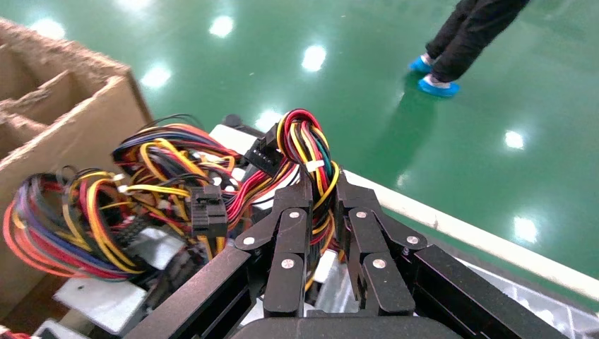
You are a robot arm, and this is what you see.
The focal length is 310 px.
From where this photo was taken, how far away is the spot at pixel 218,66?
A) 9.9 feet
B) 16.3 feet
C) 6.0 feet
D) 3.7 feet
C)
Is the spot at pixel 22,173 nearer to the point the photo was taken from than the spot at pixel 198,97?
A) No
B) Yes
B)
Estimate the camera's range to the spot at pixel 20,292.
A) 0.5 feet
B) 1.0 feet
B)
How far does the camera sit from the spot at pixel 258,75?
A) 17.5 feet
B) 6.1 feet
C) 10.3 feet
B)
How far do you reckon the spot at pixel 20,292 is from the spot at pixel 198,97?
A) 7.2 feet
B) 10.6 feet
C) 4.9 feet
C)
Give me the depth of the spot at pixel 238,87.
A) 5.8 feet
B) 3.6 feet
A)
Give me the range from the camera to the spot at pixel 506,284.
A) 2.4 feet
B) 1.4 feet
B)
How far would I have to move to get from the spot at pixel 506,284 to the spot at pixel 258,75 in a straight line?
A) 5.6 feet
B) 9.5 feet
A)
